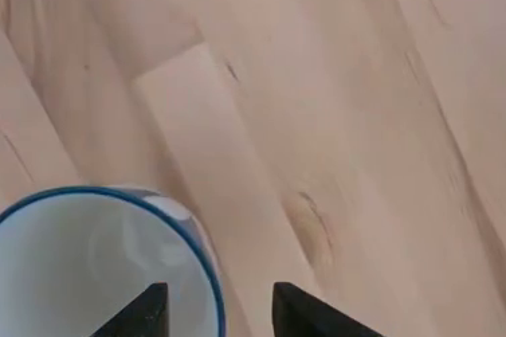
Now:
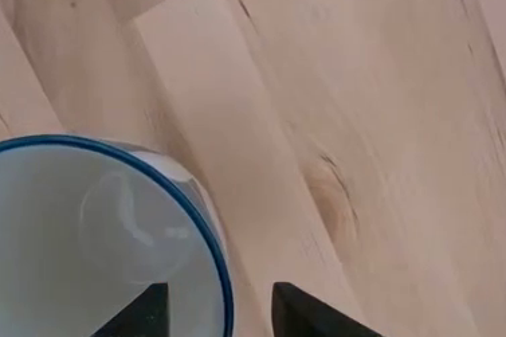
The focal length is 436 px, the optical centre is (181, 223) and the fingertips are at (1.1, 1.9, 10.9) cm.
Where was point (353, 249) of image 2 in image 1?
[329, 272]
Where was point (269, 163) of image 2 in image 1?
[254, 199]
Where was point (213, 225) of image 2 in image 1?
[209, 254]
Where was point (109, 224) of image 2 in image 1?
[114, 253]
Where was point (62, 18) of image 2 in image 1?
[76, 78]
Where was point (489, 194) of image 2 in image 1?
[444, 225]
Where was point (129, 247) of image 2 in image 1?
[134, 273]
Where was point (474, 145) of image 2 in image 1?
[429, 185]
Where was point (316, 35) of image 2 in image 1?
[293, 94]
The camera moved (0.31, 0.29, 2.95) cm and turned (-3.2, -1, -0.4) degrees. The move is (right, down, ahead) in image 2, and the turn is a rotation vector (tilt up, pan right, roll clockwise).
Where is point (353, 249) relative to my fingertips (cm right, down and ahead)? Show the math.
In image 1: (329, 272)
Lens distortion: small
Without the rotation = (329, 272) rotated by (3.2, 1, 0.4) degrees = (337, 249)
Shift in x = 337 - 353 = -16 px
Pixels from centre = 337 - 181 = 156 px
Depth = (focal length × move right - pixels from centre × move ahead) / shift = (436 × 0.31 - 156 × 2.95) / (-16) = (135.16 - 460.2) / (-16) = -325.04 / (-16) = 20.3 cm
Right of the camera = (x - centre x) × depth / focal length = (353 - 181) × 20.3 / 436 = 8.0 cm
Down from the camera = (y - centre y) × depth / focal length = (249 - 223) × 20.3 / 436 = 1.2 cm
Offset = (right, down, depth) - fingertips = (8.0, 1.2, 20.3) - (1.1, 1.9, 10.9) = (6.9, -0.7, 9.4) cm
If I closed now, would that point be between the fingertips? no
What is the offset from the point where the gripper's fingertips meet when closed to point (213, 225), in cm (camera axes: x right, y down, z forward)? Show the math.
In image 1: (209, 254)
Lens distortion: small
Without the rotation = (209, 254) rotated by (3.2, 1, 0.4) degrees = (216, 230)
Shift in y = 230 - 225 = 5 px, too small to triangulate
Depth by eye ≈ 12.5 cm
Right of the camera = (x - centre x) × depth / focal length = (213 - 181) × 12.5 / 436 = 0.9 cm
Down from the camera = (y - centre y) × depth / focal length = (225 - 223) × 12.5 / 436 = 0.1 cm
Offset = (right, down, depth) - fingertips = (0.9, 0.1, 12.5) - (1.1, 1.9, 10.9) = (-0.2, -1.8, 1.6) cm
If I closed now, would that point be between the fingertips? no
